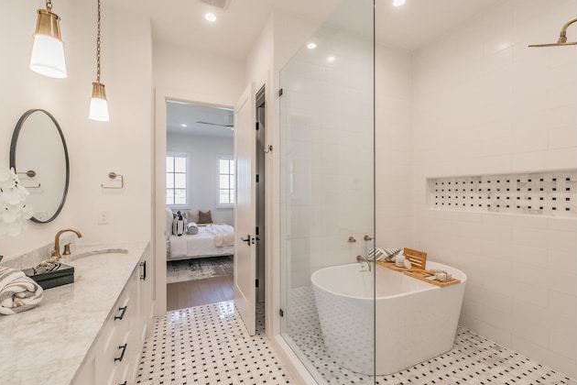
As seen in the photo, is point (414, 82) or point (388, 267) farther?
point (414, 82)

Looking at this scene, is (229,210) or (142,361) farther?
(229,210)

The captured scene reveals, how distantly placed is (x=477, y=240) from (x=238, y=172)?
7.94 ft

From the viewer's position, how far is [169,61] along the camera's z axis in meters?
2.67

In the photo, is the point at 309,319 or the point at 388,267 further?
the point at 388,267

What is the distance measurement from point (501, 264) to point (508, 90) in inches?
57.8

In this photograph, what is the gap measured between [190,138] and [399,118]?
17.1ft

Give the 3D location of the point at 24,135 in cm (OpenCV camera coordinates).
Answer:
(-154, -33, 149)

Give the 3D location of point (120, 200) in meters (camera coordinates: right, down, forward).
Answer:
(-1.47, 0.07, 2.23)

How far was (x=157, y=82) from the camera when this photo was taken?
104 inches

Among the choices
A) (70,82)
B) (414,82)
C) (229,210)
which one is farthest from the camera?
(229,210)

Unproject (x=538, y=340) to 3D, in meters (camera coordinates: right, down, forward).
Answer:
(1.89, 1.12, 1.91)

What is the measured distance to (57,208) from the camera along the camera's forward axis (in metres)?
1.83

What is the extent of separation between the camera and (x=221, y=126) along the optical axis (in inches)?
220

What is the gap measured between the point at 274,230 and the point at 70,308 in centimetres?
142

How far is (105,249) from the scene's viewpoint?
1.93 metres

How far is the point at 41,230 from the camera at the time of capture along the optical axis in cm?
165

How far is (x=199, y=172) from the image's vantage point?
6.55 m

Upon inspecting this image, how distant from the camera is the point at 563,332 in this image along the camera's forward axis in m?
1.78

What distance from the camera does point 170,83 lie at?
2668mm

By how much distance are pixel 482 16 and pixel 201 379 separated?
3.76 m

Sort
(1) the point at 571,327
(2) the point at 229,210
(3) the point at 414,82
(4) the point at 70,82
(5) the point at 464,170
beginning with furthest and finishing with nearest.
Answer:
(2) the point at 229,210, (3) the point at 414,82, (5) the point at 464,170, (4) the point at 70,82, (1) the point at 571,327

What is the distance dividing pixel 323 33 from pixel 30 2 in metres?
1.81
